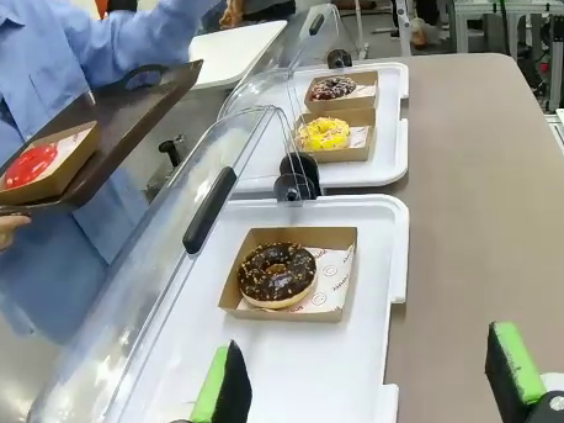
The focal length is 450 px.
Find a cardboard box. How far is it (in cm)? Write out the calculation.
Location: (314, 308)
Edges: (229, 274), (352, 274)
Size in pixels = 352 - 229 = 123 px
Physical size ≈ 14.5 cm
Depth = focal length · physical size / size in pixels = 450 · 14.5 / 123 = 53.0 cm
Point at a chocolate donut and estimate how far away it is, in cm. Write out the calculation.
Location: (339, 86)
Edges: (312, 93), (355, 82)
Size in pixels = √((355 - 312)² + (93 - 82)²) = 44 px
Physical size ≈ 8.9 cm
Depth = focal length · physical size / size in pixels = 450 · 8.9 / 44 = 91.0 cm
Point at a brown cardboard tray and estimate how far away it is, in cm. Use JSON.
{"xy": [363, 96], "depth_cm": 82.4}
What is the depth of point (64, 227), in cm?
59.5
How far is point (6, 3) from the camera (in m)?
0.501
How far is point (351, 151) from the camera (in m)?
0.689
